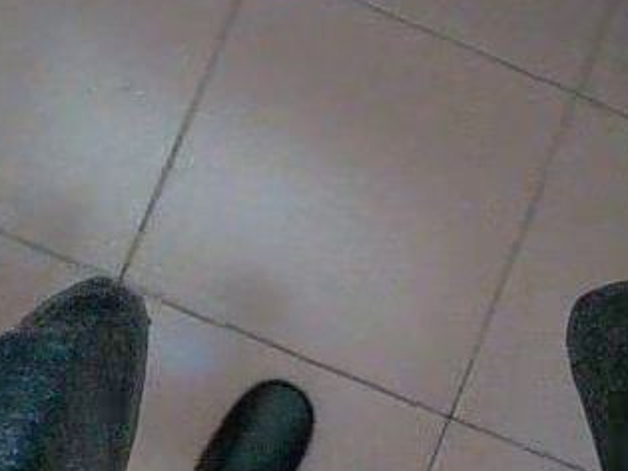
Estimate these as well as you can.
Prompt: Depth to pixel (481, 94), please. Answer in inches.
Response: 27.2

Prompt: what depth is pixel (264, 254) at
Answer in inches.
Response: 26.6

Prompt: Work out how far pixel (583, 112) is from the camera's viewpoint. Answer in inches.
Response: 27.3

Prompt: Has pixel (210, 464) got more than 40 inches of space between it and the camera?
Response: nope

Prompt: What's the range from the camera to pixel (264, 42) in inches?
Response: 26.7

Prompt: Along the viewing direction, how far away is pixel (455, 82) in inches?
Response: 27.1

